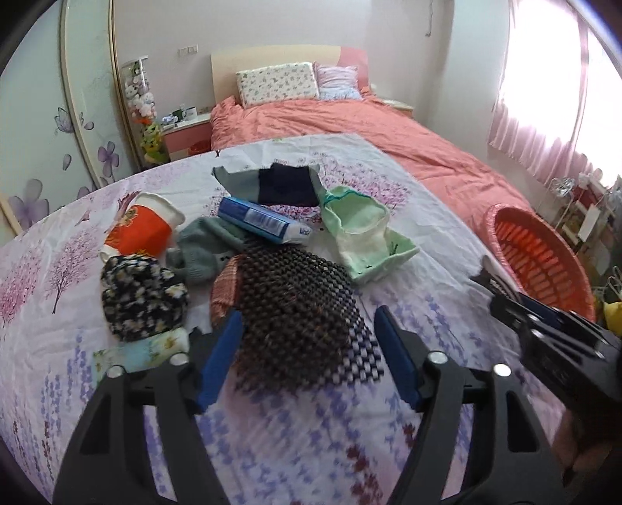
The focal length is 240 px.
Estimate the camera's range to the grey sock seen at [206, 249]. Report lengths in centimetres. Depth: 17.3 cm.
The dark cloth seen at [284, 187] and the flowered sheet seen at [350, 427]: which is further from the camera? Looks like the dark cloth.
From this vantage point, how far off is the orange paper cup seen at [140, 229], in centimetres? The camera is 17.5 cm from the orange paper cup seen at [140, 229].
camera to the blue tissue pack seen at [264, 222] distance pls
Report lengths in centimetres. Roughly 17.0 cm from the viewpoint.
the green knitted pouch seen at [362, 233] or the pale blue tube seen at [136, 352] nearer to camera The pale blue tube, by the look of it.
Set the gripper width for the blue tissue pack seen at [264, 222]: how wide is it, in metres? About 0.021 m.
